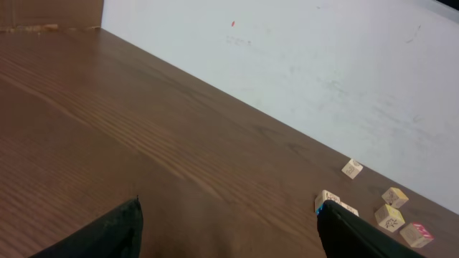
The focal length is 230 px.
How far across, left or right, is the white-faced block at 389,218 from the jaws?
a: 11 inches to the right b: 11 inches to the left
a
Quick one: depth of the white-faced block at 389,218?
a: 33 inches b: 16 inches c: 23 inches
b
Does pointing the jaws straight at the white-faced block at 389,218 require an upward or a downward shift in the gripper camera image?
a: up b: down
b
